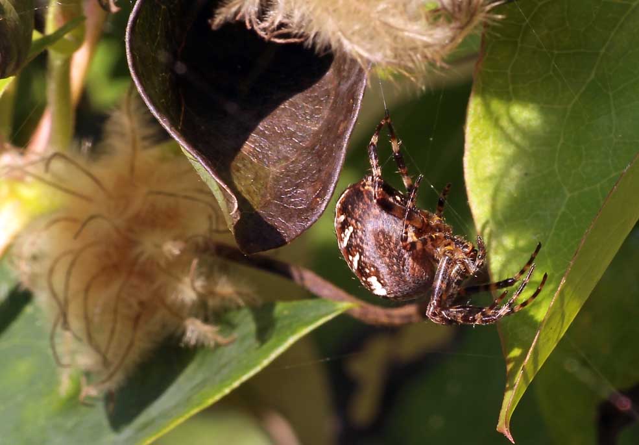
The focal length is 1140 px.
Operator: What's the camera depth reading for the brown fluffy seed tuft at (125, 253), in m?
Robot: 0.113 meters
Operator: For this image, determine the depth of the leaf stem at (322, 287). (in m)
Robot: 0.108 meters
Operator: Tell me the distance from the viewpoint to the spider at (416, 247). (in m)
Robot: 0.110 meters
